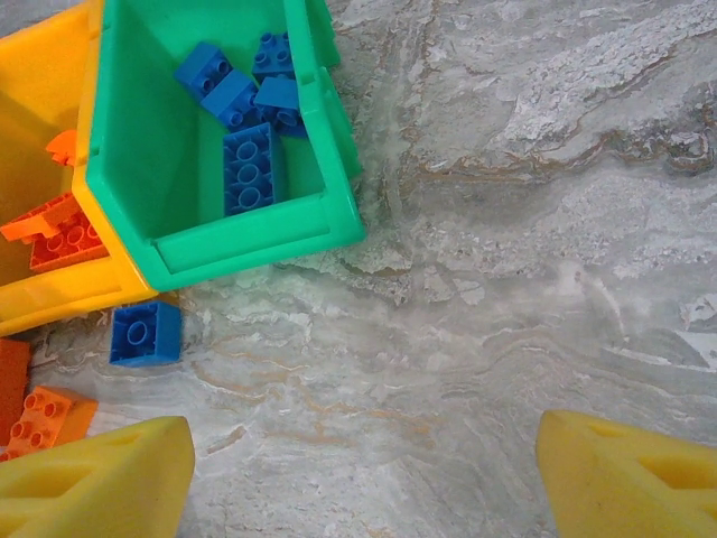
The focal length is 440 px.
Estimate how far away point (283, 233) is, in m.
0.217
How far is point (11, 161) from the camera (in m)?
0.294
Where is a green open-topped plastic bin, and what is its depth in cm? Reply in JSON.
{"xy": [155, 167], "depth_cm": 24.6}
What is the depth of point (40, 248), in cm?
27.9
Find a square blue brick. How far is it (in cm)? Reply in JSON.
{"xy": [146, 330], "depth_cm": 24.2}
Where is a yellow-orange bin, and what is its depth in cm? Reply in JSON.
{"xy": [50, 58], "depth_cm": 28.2}
